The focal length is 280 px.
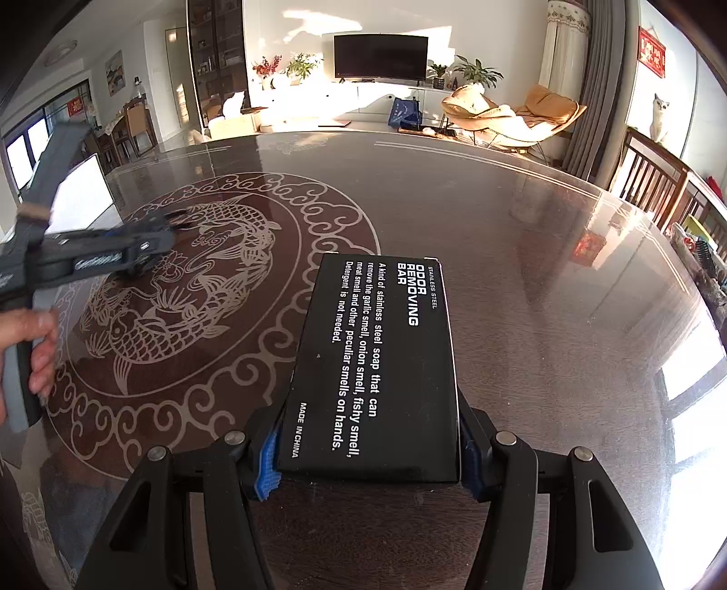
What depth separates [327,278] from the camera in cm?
12.7

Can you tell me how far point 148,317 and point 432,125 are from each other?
106.14 inches

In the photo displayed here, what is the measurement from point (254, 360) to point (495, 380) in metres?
0.13

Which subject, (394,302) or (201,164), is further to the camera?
(201,164)

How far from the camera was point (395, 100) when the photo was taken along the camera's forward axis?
1.98 meters

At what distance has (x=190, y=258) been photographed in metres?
0.19

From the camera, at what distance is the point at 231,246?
20.2cm

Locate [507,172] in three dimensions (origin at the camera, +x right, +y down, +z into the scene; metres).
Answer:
(0.189, -0.189, 0.312)

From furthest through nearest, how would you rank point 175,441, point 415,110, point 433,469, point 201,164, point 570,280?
point 415,110 → point 201,164 → point 570,280 → point 175,441 → point 433,469

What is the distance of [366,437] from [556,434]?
0.10m

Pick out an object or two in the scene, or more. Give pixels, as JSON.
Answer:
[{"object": "white panel", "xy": [81, 195]}]

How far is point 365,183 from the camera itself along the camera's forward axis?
0.27 metres

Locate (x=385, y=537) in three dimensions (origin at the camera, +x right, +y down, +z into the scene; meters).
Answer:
(0.007, 0.092, 0.087)

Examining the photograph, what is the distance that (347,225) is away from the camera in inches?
8.45

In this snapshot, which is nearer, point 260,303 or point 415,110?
point 260,303

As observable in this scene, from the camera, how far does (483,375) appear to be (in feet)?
0.44

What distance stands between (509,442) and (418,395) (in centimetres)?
3.6

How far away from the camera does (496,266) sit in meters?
0.19
